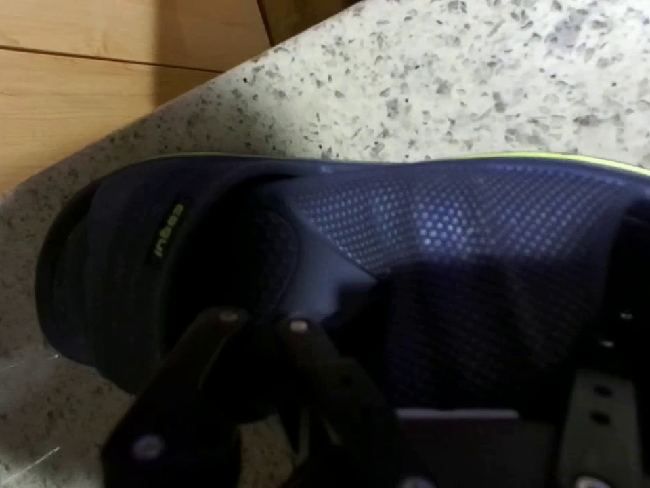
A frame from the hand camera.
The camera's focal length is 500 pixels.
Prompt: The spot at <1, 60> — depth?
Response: 50.8 centimetres

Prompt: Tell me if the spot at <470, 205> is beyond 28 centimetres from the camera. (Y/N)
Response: N

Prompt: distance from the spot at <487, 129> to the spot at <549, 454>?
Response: 13.3 centimetres

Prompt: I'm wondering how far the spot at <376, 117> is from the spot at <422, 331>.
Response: 10.4 centimetres

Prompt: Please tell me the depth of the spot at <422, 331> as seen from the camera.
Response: 14.0 centimetres

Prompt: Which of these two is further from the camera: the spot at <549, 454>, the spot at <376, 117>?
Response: the spot at <376, 117>

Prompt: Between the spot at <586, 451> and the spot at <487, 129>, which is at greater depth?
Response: the spot at <487, 129>

